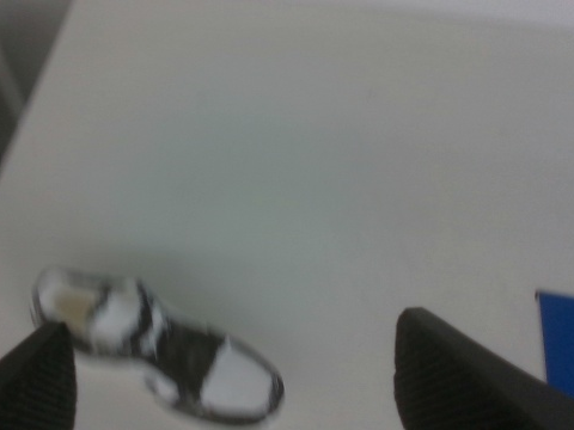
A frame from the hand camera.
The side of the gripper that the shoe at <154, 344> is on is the left.
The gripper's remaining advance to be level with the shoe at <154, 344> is 6 in.
